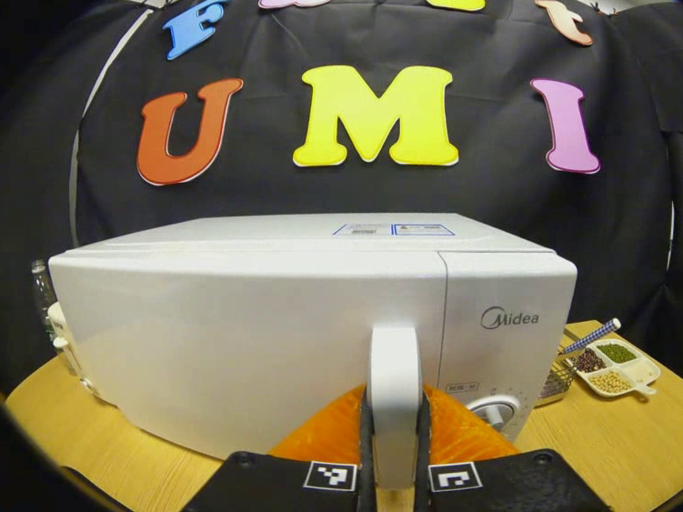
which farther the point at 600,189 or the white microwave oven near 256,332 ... the point at 600,189
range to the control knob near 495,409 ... 12.7 centimeters
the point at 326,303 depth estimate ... 13.3 centimeters
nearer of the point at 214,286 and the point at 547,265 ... the point at 547,265
